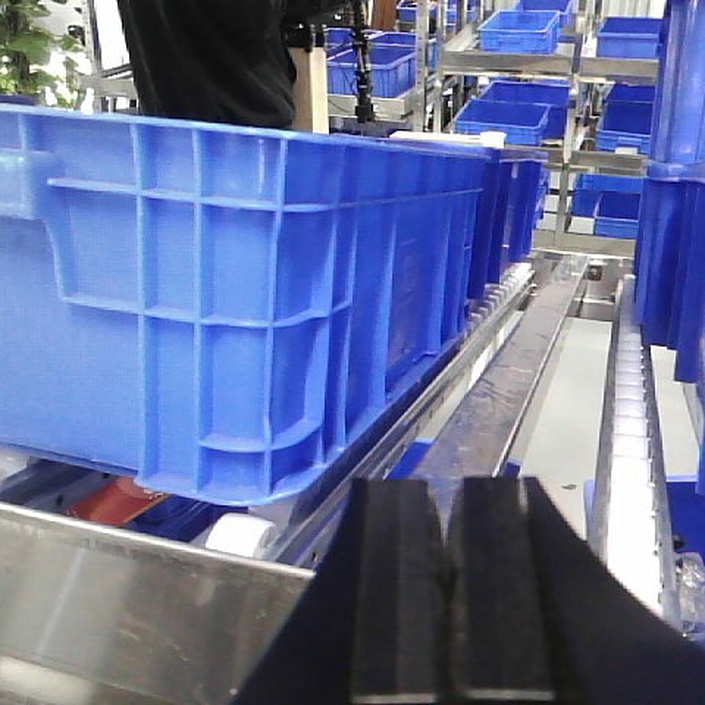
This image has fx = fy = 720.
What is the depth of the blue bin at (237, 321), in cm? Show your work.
True size: about 16.1 cm
Opposite edges: (221, 502), (255, 129)
Size in the image = sqrt((255 - 221)^2 + (502 - 129)^2) = 375 px
Depth = focal length * true size / size in the image = 720 * 16.1 / 375 = 30.9 cm
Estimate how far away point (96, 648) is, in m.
0.271
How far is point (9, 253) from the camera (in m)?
0.323
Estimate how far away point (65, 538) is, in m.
0.273
